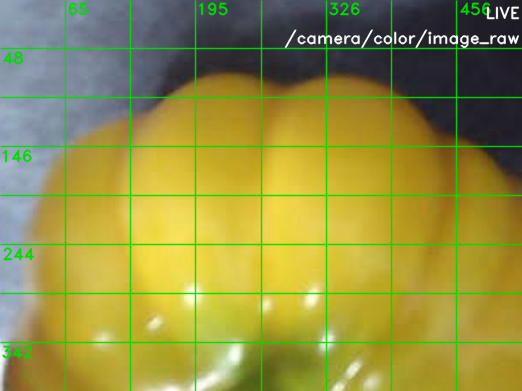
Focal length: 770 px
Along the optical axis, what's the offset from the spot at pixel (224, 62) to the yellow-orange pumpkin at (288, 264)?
-0.04 meters

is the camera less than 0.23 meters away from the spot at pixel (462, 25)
yes

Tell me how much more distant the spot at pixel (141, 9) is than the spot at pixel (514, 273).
0.03 meters

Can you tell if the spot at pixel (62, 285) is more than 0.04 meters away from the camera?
yes

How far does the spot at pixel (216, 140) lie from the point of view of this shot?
0.10 meters

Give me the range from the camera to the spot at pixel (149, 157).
0.10 meters

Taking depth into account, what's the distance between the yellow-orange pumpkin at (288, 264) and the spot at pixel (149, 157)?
0.02 meters

